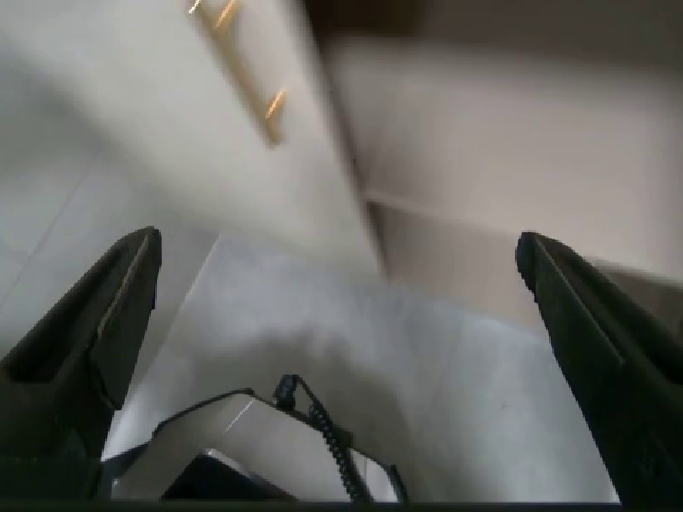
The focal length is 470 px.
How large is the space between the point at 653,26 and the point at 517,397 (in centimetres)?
54.4

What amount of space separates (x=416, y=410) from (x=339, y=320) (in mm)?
213

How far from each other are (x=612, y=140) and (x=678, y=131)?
0.188 ft

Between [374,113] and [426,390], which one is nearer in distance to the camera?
[374,113]

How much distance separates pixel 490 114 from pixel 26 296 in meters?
0.675

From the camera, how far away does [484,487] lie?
29.35 inches

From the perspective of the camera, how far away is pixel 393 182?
20.46 inches

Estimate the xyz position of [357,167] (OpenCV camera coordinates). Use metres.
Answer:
(0.018, -0.101, 0.533)

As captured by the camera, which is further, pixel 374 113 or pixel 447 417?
pixel 447 417

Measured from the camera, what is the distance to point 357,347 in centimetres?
87.8

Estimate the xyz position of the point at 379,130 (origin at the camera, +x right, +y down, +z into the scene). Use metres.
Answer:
(0.043, -0.147, 0.546)

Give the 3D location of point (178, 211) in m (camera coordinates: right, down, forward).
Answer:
(-0.308, -0.085, 0.859)

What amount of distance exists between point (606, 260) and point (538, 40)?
0.271 metres

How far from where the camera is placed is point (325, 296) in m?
0.921

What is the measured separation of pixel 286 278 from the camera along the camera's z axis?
95.5cm

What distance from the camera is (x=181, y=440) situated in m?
0.644

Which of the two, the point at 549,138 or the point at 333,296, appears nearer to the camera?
the point at 549,138

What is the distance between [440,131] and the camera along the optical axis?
1.737 ft

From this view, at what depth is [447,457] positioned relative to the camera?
77.7 centimetres

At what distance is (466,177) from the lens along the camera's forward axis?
502 millimetres

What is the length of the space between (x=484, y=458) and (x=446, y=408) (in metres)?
0.093
